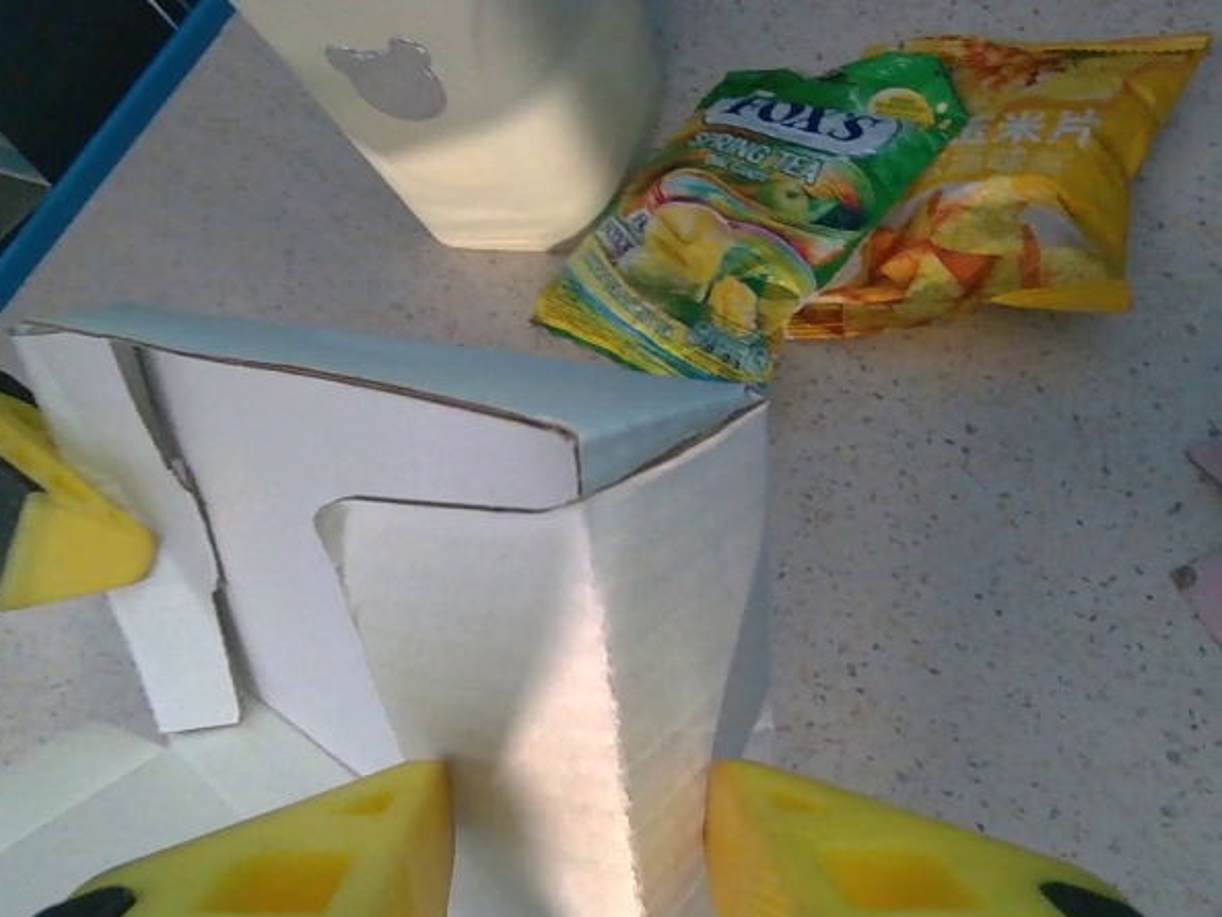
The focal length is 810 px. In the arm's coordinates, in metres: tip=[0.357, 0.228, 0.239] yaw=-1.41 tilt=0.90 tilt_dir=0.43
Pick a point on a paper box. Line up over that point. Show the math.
Paper box: pixel (491, 561)
Where the gripper would land: (577, 802)
Error right in the image ≈ 0.002 m
Error up in the image ≈ 0.020 m
Image right, in the arm's axes = (cos(yaw), sin(yaw)) = (cos(-1.41), sin(-1.41)) = (0.160, -0.987)
Image up, in the arm's axes = (-sin(yaw), cos(yaw)) = (0.987, 0.160)
Move = error right * image right + error up * image up = 0.002 * (0.160, -0.987) + 0.020 * (0.987, 0.160) = (0.020, 0.001) m
Target = tip + move = (0.357, 0.228) + (0.020, 0.001) = (0.377, 0.229) m
Distance to move = sqrt(0.020^2 + 0.001^2) = 0.02002 m
Already lined up (within 0.02 m)? 0.02002 >= 0.02, so no
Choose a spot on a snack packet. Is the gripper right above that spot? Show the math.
Snack packet: pixel (784, 170)
Where the gripper would land: (577, 802)
Error right in the image ≈ 0.035 m
Error up in the image ≈ 0.252 m
Image right, in the arm's axes = (cos(yaw), sin(yaw)) = (cos(-1.41), sin(-1.41)) = (0.160, -0.987)
Image up, in the arm's axes = (-sin(yaw), cos(yaw)) = (0.987, 0.160)
Move = error right * image right + error up * image up = 0.035 * (0.160, -0.987) + 0.252 * (0.987, 0.160) = (0.254, 0.006) m
Target = tip + move = (0.357, 0.228) + (0.254, 0.006) = (0.611, 0.234) m
Distance to move = sqrt(0.254^2 + 0.006^2) = 0.254 m
Lined up (within 0.02 m)? 0.254 >= 0.02, so no
